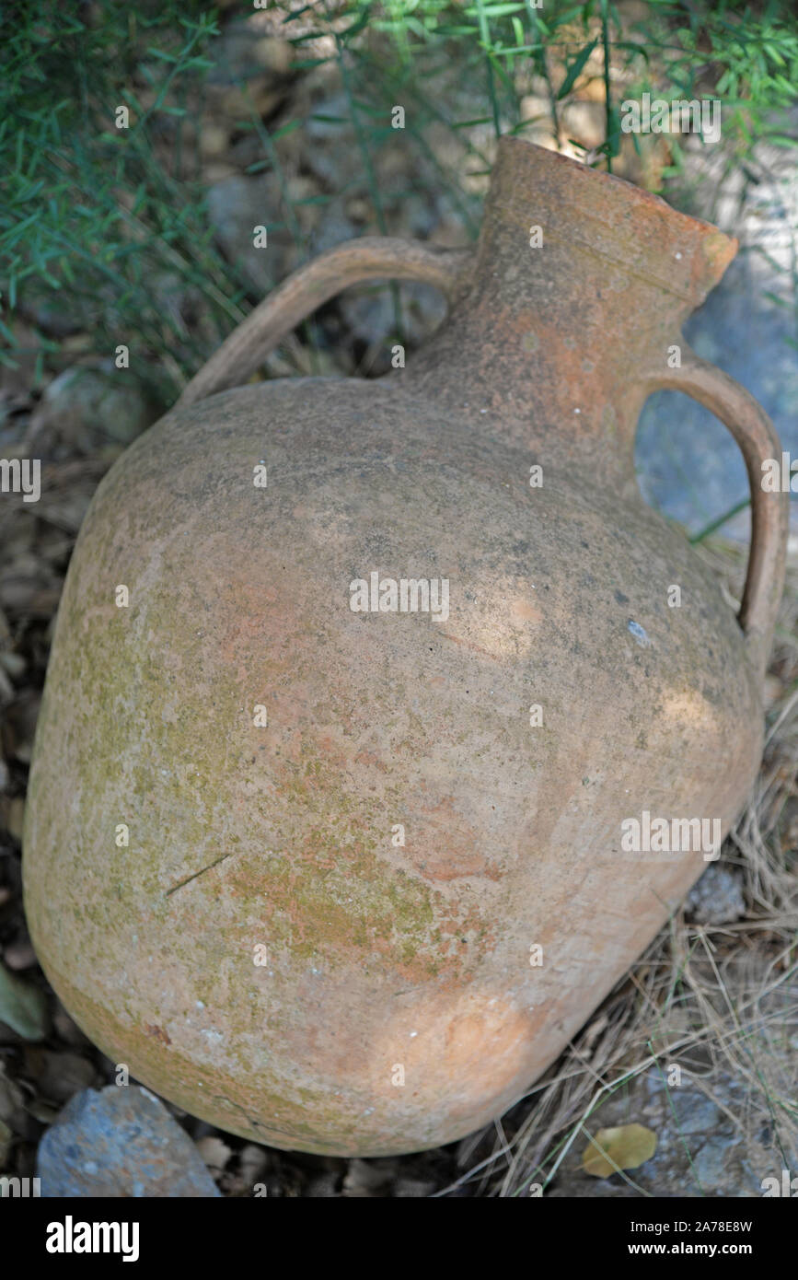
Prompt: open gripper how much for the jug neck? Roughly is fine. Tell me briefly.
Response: roughly 9 cm

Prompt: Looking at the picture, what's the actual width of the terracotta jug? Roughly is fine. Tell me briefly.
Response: Approximately 27 cm.

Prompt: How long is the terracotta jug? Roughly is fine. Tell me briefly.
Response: Estimated 39 cm.

